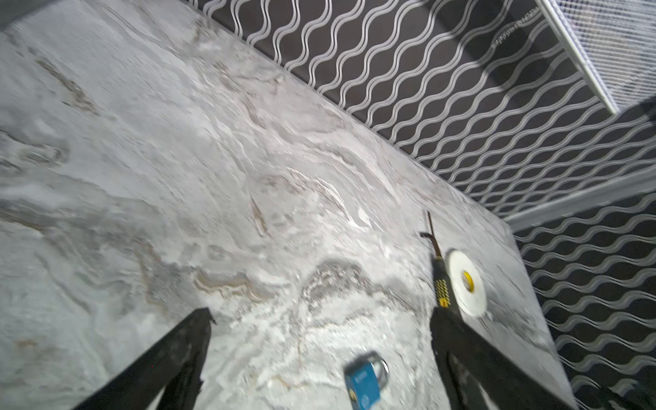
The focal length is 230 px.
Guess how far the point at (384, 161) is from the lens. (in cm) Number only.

50.9

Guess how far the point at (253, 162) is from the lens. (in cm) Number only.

31.9

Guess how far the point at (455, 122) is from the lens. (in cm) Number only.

54.9

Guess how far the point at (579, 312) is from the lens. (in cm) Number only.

60.8

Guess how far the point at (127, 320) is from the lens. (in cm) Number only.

18.8

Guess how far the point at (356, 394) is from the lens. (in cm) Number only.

25.0

